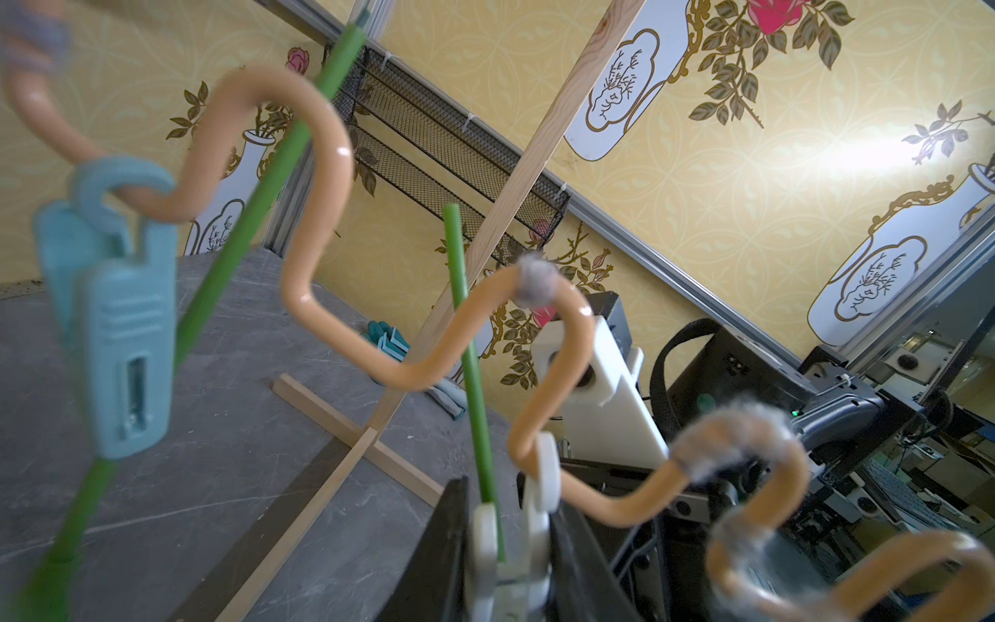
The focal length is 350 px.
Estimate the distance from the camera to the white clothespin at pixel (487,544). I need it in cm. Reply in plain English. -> The white clothespin at pixel (487,544) has a depth from the camera of 7.4 centimetres.
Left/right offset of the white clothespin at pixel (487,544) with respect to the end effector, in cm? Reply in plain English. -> The side offset from the fingertips to the white clothespin at pixel (487,544) works out to 0.3 centimetres to the left.
